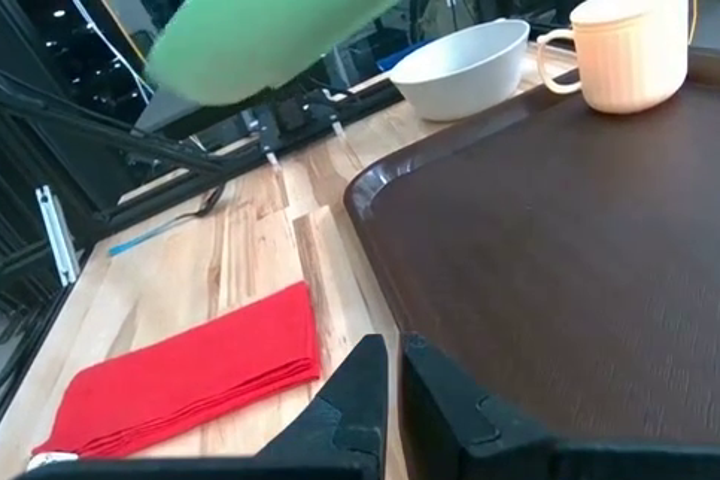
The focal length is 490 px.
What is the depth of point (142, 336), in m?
0.474
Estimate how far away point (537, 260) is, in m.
0.338
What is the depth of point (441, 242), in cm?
40.0
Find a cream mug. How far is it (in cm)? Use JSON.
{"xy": [628, 35], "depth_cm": 39.1}
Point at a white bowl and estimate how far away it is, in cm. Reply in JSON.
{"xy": [456, 76], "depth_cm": 52.7}
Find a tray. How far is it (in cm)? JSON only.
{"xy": [586, 237], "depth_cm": 33.6}
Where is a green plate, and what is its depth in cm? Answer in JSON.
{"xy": [234, 46], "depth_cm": 19.7}
